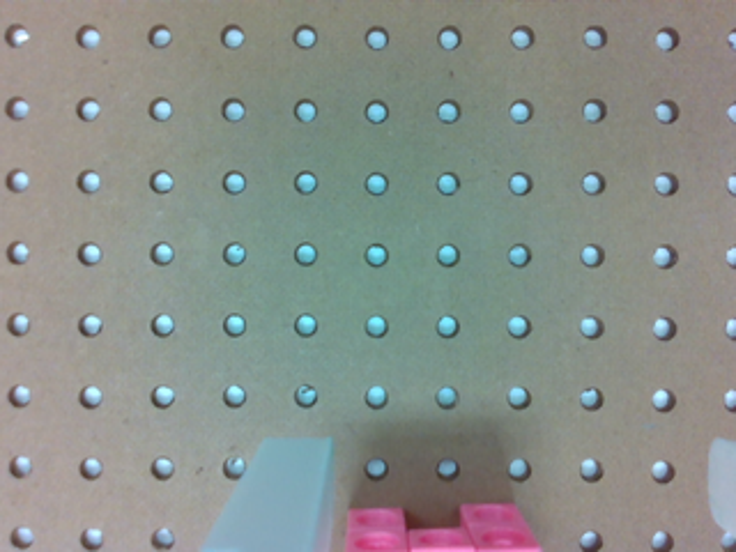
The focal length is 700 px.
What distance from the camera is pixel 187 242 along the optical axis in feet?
0.81

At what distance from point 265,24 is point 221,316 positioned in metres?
0.10

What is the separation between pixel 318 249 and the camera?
0.812 ft

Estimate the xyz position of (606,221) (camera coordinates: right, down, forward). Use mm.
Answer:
(83, -18, 248)

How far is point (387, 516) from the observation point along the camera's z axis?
24.1 centimetres

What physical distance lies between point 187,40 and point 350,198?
7.9 cm

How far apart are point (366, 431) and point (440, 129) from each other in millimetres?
109

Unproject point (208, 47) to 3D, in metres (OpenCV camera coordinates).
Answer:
(-0.056, -0.079, 0.246)

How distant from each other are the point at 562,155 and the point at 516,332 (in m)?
0.06

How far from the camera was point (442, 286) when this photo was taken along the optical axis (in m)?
0.25

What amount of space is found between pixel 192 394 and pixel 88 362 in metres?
0.04

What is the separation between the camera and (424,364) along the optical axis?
24.8cm

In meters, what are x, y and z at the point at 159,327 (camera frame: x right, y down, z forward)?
(-0.074, 0.019, 0.250)

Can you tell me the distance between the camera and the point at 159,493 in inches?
9.80

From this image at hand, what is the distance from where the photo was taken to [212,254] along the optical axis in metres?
0.25

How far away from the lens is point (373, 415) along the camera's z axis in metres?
0.25

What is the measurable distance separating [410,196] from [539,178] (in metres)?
0.04

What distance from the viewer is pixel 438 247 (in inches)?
9.74
